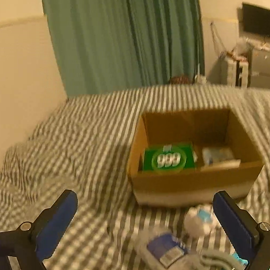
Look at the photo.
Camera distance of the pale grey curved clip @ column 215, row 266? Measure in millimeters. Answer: 162 mm
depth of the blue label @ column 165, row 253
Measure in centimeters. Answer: 17.0 cm
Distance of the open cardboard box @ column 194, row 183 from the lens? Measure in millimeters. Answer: 224 mm
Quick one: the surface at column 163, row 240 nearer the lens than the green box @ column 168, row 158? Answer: yes
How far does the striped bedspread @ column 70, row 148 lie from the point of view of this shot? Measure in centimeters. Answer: 46.5 cm
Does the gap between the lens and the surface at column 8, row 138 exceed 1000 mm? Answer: no
